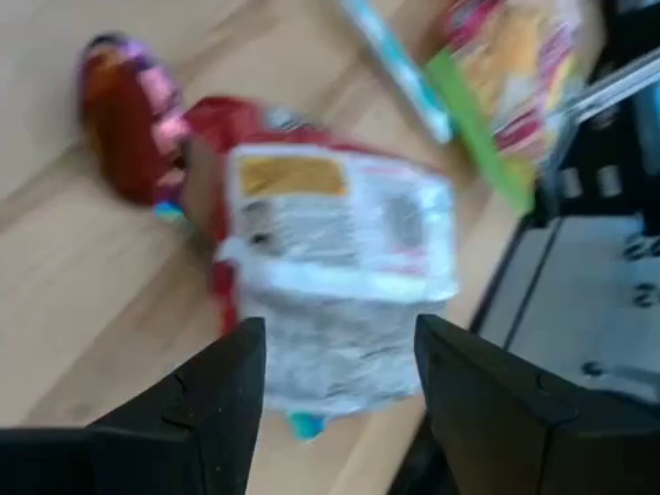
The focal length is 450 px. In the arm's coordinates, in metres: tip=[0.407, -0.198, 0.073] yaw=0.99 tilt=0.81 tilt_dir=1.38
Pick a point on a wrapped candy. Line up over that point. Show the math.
Wrapped candy: pixel (128, 117)
Where the gripper would land: (230, 305)
Error right in the picture ≈ -0.027 m
Error up in the picture ≈ 0.056 m
Picture right, in the arm's axes = (cos(yaw), sin(yaw)) = (cos(0.99), sin(0.99)) = (0.549, 0.836)
Picture up, in the arm's axes = (-sin(yaw), cos(yaw)) = (-0.836, 0.549)
Move = error right × picture right + error up × picture up = -0.027 × (0.549, 0.836) + 0.056 × (-0.836, 0.549) = (-0.062, 0.008) m
Target = tip + move = (0.407, -0.198) + (-0.062, 0.008) = (0.345, -0.190) m
Length of the move = √((-0.062)² + 0.008²) = 0.063 m
Lined up before moving (within 0.02 m)? 0.063 ≥ 0.02, so no
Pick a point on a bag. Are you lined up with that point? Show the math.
Bag: pixel (333, 248)
Where the gripper would land: (230, 305)
Error right in the picture ≈ 0.027 m
Error up in the picture ≈ 0.018 m
Picture right, in the arm's axes = (cos(yaw), sin(yaw)) = (cos(0.99), sin(0.99)) = (0.549, 0.836)
Picture up, in the arm's axes = (-sin(yaw), cos(yaw)) = (-0.836, 0.549)
Move = error right × picture right + error up × picture up = 0.027 × (0.549, 0.836) + 0.018 × (-0.836, 0.549) = (0.000, 0.032) m
Target = tip + move = (0.407, -0.198) + (0.000, 0.032) = (0.407, -0.166) m
Length of the move = √(0.000² + 0.032²) = 0.032 m
Lined up (within 0.02 m)? 0.032 ≥ 0.02, so no
